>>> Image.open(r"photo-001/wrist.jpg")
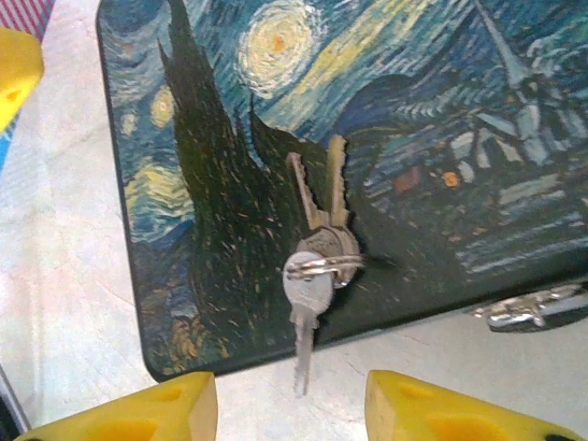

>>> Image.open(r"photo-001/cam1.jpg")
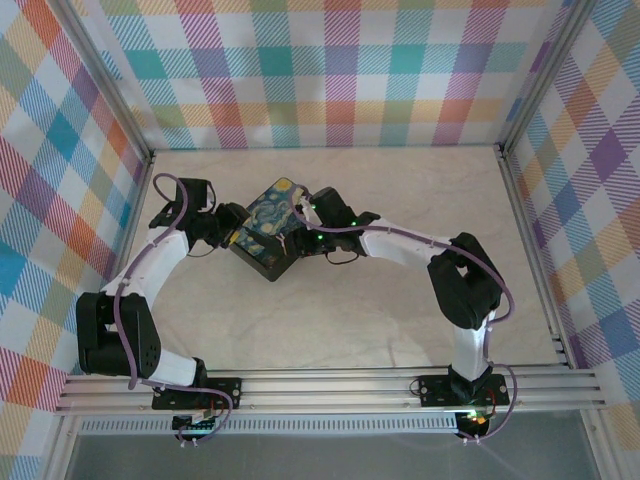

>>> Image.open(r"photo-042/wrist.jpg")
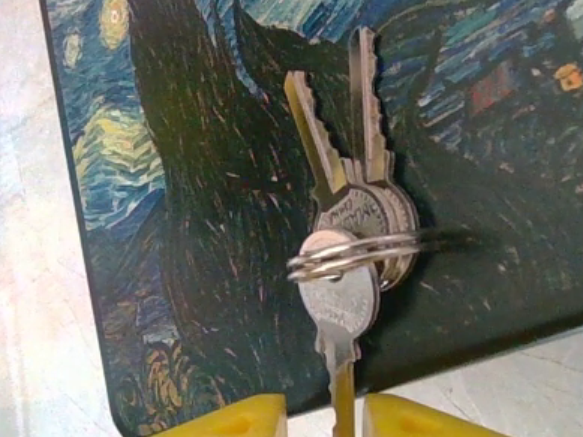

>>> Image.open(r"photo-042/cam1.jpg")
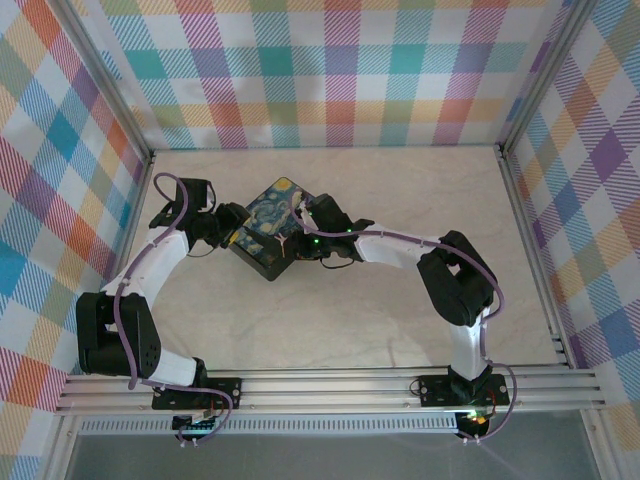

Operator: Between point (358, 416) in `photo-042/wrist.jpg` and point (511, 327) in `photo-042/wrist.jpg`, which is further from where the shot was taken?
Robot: point (358, 416) in `photo-042/wrist.jpg`
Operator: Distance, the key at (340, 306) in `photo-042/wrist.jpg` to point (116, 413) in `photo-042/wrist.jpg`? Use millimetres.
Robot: 75
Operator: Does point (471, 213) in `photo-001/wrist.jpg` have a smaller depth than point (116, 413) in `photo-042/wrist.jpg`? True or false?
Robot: True.
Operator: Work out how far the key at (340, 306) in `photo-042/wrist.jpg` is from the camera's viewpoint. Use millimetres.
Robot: 88
